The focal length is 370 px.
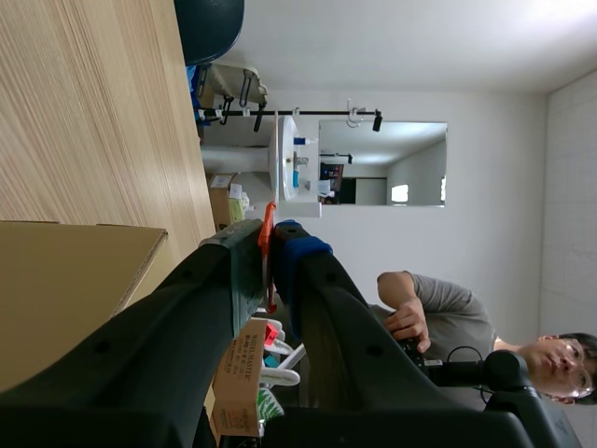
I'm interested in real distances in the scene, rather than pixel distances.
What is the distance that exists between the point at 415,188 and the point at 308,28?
1549mm

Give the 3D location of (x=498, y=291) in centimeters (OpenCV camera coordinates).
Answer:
(139.1, 49.7, 258.2)

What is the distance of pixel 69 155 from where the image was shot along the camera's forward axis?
10.36 inches

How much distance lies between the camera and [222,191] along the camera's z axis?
2137mm

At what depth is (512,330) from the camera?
102.09 inches

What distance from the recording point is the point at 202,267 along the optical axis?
0.294ft

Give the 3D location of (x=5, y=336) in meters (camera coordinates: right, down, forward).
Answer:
(-0.115, 0.044, 0.138)

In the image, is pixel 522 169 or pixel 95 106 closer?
pixel 95 106

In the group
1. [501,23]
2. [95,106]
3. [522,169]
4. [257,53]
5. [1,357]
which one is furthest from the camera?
[522,169]

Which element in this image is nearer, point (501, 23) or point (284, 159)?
point (501, 23)

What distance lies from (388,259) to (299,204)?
2.604 feet

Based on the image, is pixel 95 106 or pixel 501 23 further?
pixel 501 23

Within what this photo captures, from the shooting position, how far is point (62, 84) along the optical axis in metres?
0.25

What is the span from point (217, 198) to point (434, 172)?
157.1cm

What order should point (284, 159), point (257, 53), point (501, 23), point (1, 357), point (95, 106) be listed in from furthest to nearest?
point (284, 159) > point (257, 53) > point (501, 23) > point (95, 106) > point (1, 357)

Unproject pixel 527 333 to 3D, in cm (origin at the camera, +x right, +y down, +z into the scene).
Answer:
(160.5, 80.1, 258.3)

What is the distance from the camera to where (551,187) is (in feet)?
7.96

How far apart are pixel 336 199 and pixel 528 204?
135.8 centimetres

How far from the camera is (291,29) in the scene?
1.78 m

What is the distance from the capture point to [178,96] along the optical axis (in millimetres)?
462

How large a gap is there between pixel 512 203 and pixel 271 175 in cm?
169.1

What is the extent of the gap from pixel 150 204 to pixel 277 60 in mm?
1962

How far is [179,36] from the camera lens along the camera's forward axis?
45.5cm
